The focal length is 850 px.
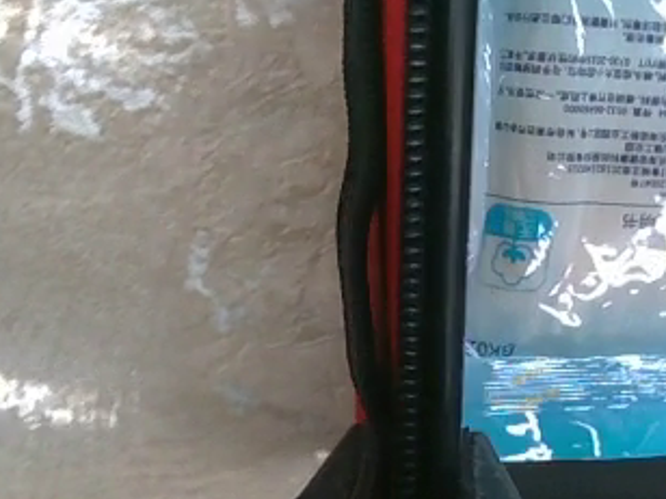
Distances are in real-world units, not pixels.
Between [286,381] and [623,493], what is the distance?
0.267 feet

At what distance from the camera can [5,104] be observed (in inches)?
6.87

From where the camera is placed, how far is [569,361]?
171 mm

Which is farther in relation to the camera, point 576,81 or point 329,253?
point 329,253

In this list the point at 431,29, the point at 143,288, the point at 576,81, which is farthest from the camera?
the point at 143,288

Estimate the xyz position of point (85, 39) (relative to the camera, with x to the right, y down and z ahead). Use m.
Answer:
(-0.047, -0.040, 0.174)

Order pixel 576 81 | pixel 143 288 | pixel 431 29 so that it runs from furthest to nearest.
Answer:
1. pixel 143 288
2. pixel 576 81
3. pixel 431 29

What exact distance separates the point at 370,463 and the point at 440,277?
3.0 cm

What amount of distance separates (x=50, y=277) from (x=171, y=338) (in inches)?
1.03

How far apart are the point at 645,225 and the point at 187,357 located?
99 millimetres

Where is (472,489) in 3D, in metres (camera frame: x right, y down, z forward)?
(0.018, 0.032, 0.108)

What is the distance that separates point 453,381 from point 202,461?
0.091m

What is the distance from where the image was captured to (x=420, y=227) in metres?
0.110

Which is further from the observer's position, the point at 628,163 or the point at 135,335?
the point at 135,335

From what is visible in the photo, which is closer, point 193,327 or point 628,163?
point 628,163

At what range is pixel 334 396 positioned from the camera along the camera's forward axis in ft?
0.613

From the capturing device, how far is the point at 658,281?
0.166 m

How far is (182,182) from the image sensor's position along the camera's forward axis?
0.179 metres

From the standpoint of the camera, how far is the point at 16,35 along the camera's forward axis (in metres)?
0.173

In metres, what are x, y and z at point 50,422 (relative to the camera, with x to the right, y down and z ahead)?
(-0.058, 0.036, 0.183)

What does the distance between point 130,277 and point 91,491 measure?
0.047 metres

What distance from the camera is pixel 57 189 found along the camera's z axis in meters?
0.177

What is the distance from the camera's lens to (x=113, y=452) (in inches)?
7.28
